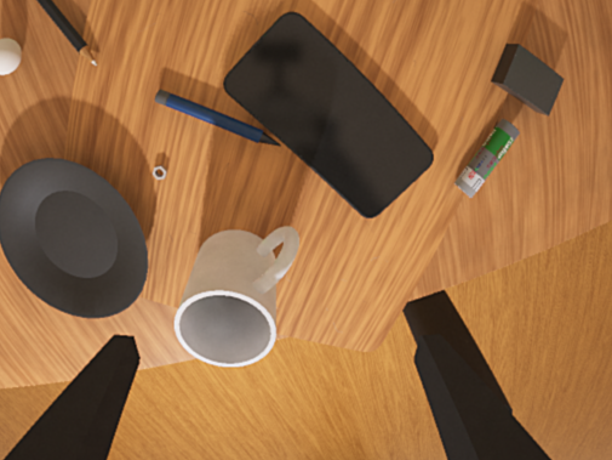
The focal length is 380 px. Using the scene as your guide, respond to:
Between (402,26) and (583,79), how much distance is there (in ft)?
0.579

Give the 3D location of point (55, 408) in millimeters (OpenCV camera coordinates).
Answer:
(-72, 53, 84)

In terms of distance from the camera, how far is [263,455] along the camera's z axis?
170.4cm

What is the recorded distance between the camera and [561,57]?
0.239 m

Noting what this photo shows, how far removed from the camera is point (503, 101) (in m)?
0.254

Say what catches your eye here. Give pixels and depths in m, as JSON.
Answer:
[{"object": "nut", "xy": [160, 176], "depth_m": 0.260}, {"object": "pencil", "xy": [52, 10], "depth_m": 0.191}, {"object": "battery", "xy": [487, 158], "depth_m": 0.257}, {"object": "pen", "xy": [213, 118], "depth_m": 0.239}, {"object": "phone", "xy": [329, 114], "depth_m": 0.245}, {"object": "mug", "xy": [235, 274], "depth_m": 0.233}]

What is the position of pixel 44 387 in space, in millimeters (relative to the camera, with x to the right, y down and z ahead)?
(-1290, 800, 1438)

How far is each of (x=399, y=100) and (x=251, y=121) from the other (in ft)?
0.347

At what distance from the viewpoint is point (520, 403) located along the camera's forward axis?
1697mm

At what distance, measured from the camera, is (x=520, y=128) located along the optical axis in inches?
10.44

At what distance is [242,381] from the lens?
4.670 ft

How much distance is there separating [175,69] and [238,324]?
0.193 meters

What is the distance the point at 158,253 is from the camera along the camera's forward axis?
0.292 m

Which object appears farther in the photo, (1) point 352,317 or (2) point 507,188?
(1) point 352,317

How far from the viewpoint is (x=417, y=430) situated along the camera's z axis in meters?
1.686

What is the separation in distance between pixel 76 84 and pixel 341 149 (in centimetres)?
20.1
